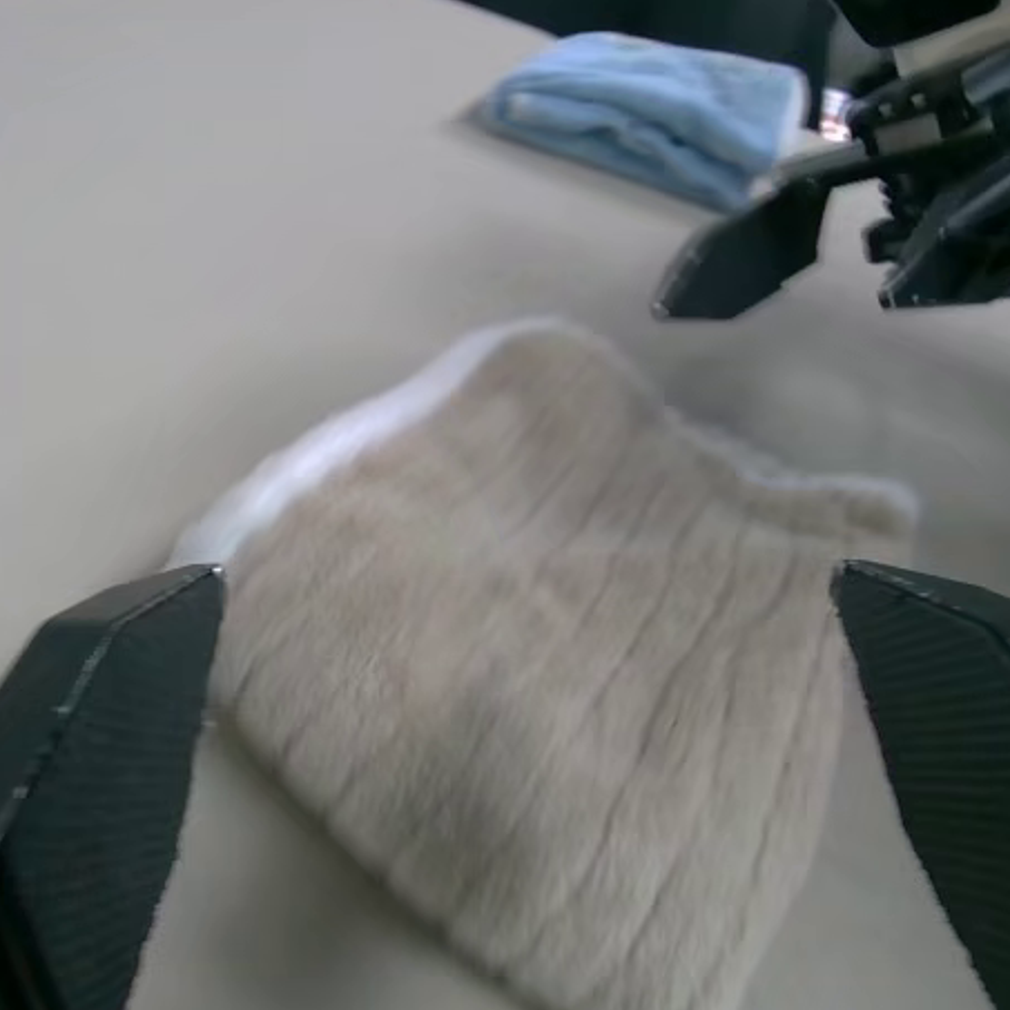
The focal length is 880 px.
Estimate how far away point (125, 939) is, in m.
0.071
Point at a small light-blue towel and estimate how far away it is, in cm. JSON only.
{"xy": [690, 123], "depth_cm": 45.0}
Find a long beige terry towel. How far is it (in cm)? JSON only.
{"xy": [531, 652], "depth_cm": 18.4}
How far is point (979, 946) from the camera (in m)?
0.074
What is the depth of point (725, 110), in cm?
46.2
